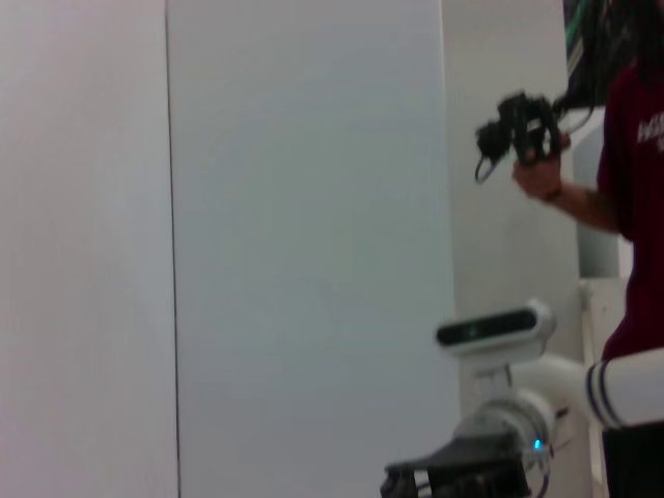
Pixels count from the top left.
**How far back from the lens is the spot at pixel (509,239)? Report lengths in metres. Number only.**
1.727

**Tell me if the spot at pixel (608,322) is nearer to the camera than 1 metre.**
No.

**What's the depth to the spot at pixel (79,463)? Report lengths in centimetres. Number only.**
67.0

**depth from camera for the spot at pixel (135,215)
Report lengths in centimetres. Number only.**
83.1

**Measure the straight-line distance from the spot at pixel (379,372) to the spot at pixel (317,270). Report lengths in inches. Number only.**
6.4

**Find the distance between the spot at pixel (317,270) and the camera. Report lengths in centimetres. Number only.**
88.0

